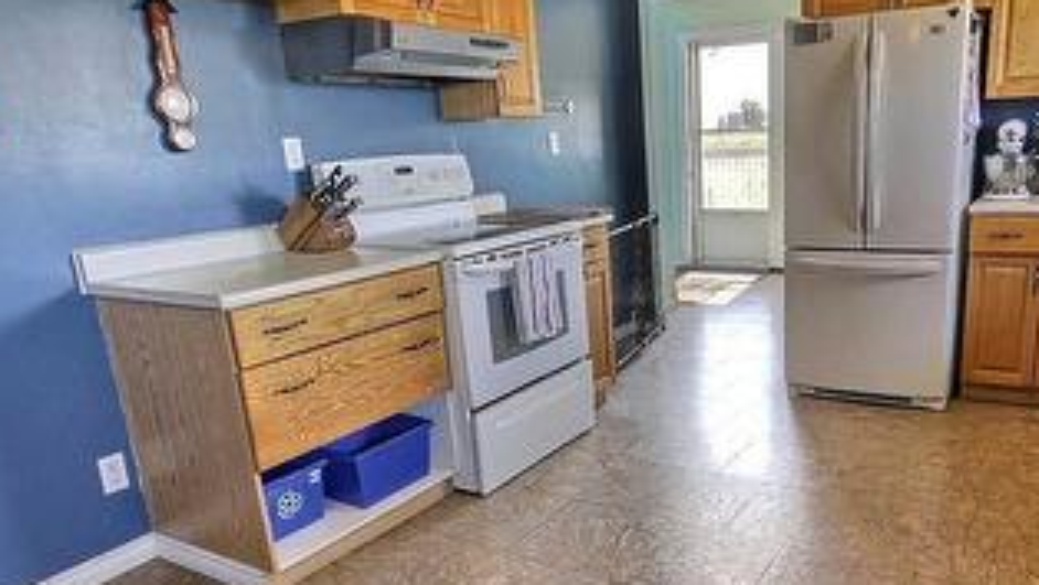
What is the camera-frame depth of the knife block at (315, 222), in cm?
266.6
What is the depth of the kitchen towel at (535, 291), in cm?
288.1
